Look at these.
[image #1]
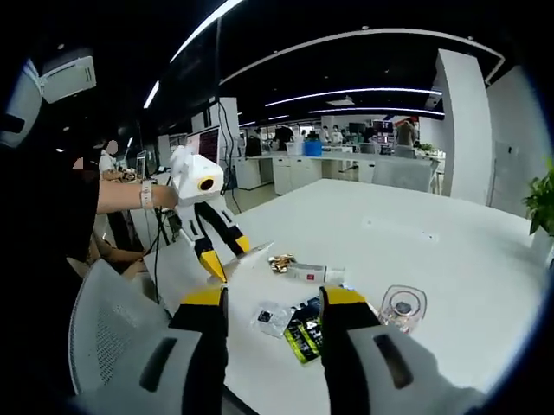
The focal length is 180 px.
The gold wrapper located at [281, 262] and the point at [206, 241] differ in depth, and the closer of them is the point at [206, 241].
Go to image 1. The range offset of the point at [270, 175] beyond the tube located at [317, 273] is 3.76 meters.
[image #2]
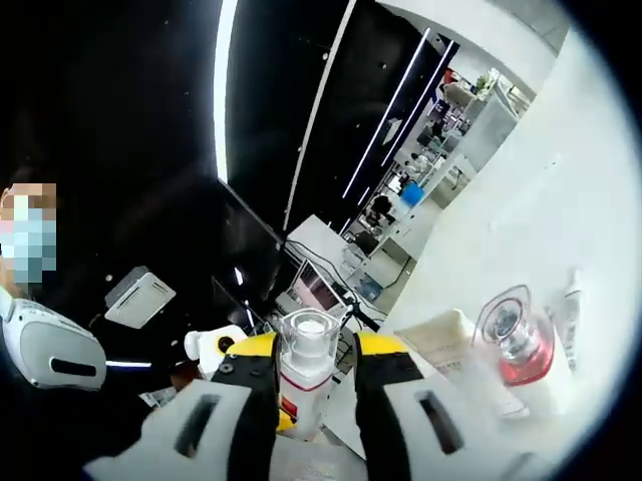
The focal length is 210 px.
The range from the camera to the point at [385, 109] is 3.91 meters.
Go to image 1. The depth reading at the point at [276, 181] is 3.32 meters.
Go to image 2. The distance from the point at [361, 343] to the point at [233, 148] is 2.61 meters.
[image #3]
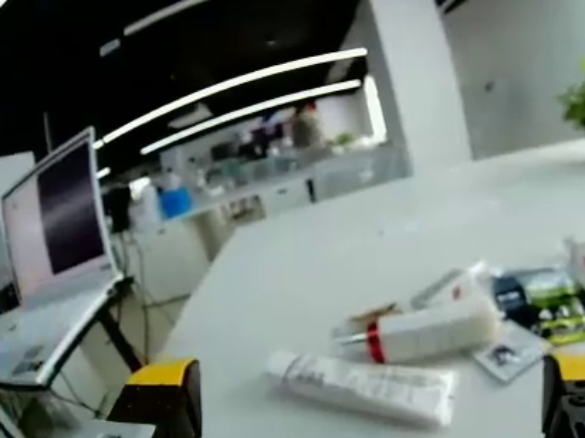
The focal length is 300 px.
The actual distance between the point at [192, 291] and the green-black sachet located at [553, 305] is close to 2.87 meters.
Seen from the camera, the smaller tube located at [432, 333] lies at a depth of 0.24 meters.
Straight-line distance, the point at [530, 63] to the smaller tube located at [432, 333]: 2.92 meters.
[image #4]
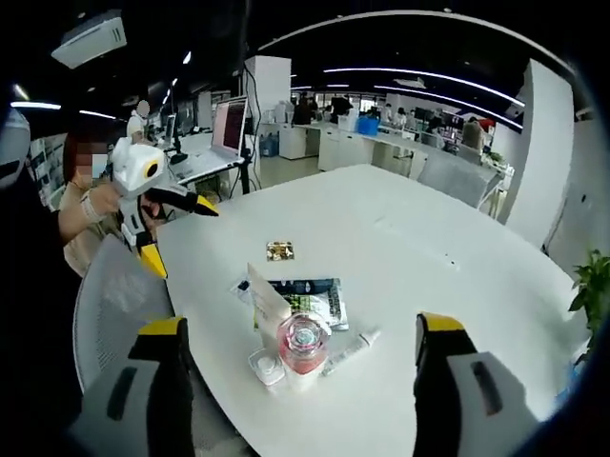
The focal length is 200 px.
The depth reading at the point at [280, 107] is 3.47 meters.
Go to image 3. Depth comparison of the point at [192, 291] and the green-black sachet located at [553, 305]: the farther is the point at [192, 291].
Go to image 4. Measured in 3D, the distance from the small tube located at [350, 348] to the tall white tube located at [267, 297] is 0.18 meters.
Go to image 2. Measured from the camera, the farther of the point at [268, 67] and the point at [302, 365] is the point at [268, 67].
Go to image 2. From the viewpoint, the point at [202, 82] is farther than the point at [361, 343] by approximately 1.22 meters.
